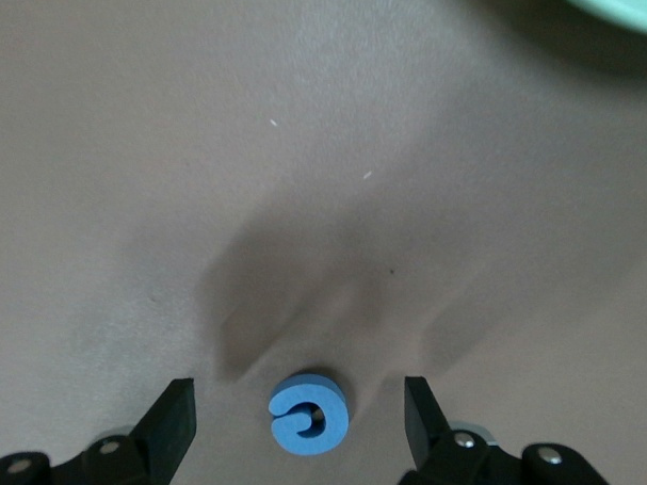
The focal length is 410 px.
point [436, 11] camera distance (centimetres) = 14
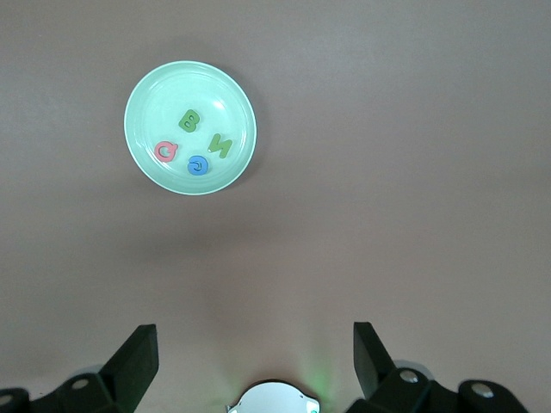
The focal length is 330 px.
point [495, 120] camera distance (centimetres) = 52
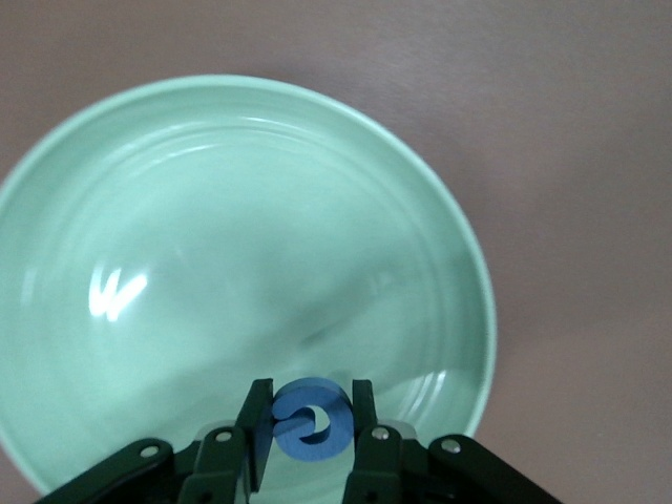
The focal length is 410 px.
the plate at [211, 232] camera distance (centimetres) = 17
